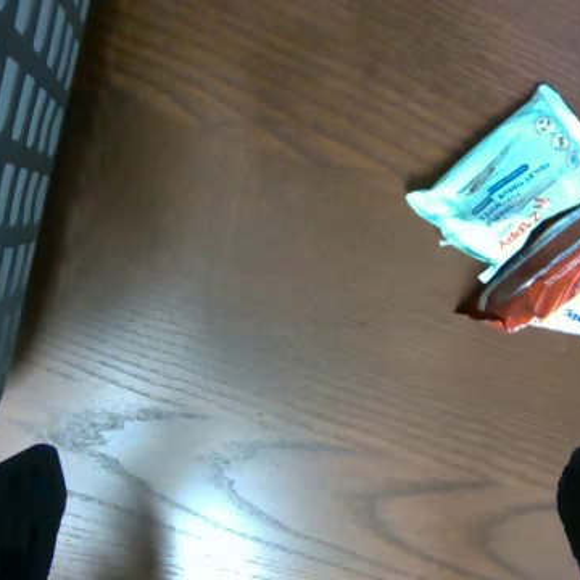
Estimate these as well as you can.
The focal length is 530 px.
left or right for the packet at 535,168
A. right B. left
A.
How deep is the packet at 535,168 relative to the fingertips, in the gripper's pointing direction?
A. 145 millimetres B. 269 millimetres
B.
